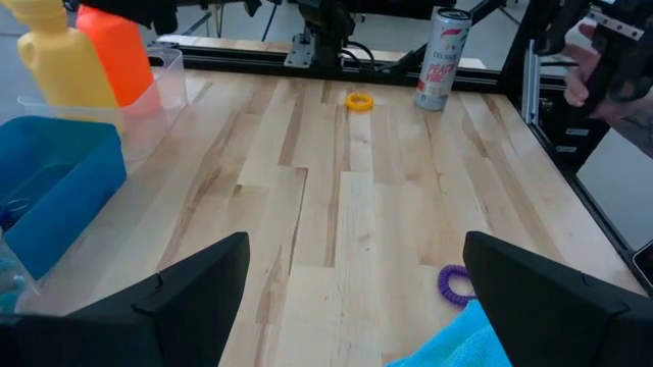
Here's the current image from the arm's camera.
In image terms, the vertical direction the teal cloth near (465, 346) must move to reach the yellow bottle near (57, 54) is up.
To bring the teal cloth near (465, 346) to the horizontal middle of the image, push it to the left.
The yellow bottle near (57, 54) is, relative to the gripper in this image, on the left.
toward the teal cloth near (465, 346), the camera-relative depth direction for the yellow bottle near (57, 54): closer
